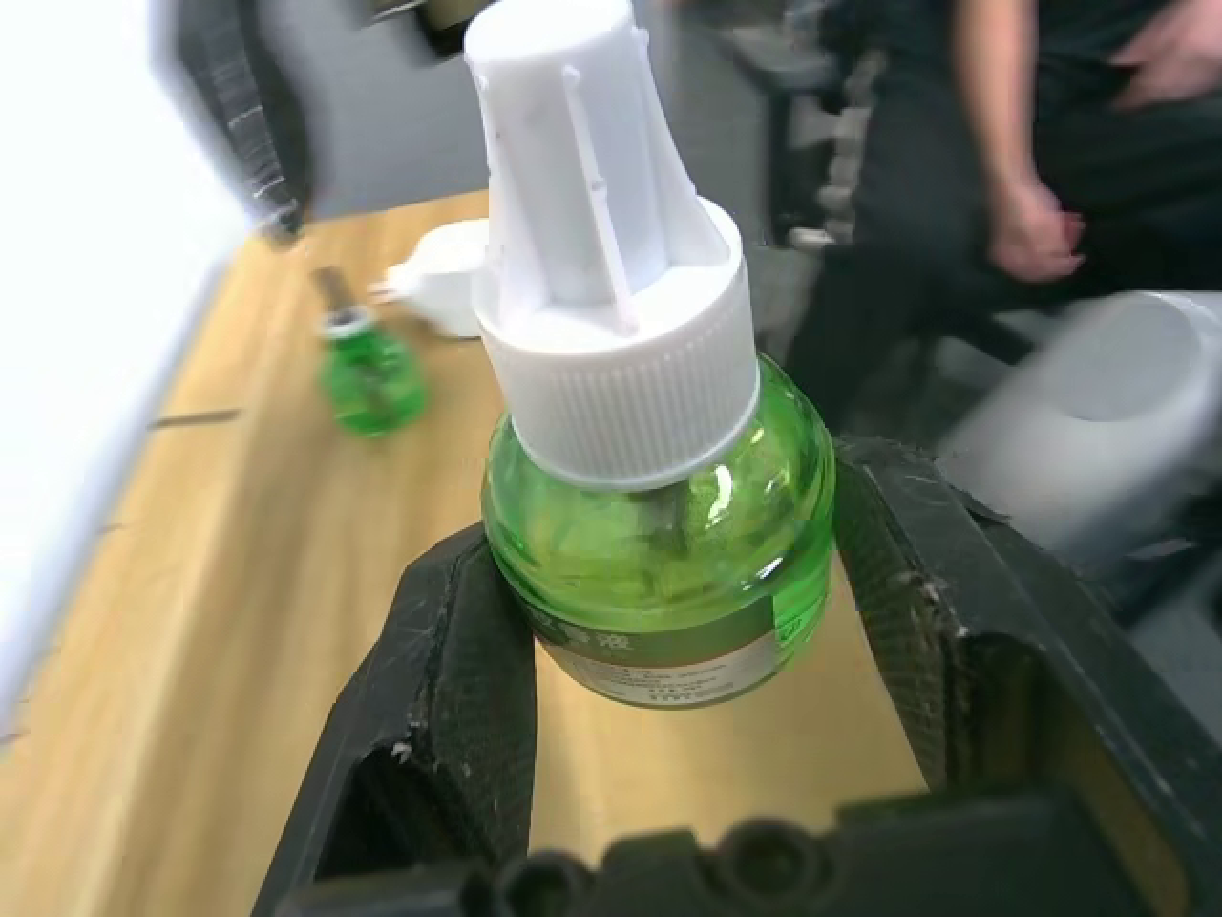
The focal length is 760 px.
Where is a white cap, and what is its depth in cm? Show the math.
Position in the image: (613, 300)
Edges: (490, 255), (733, 225)
Size in pixels = √((733 − 490)² + (255 − 225)²) = 245 px
Physical size ≈ 2.2 cm
Distance = focal length × physical size ÷ size in pixels = 760 × 2.2 ÷ 245 = 6.8 cm
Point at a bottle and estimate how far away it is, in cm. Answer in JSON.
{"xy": [659, 482], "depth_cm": 7.1}
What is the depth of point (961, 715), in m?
0.064
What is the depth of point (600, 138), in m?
0.062
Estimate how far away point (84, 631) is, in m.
0.293
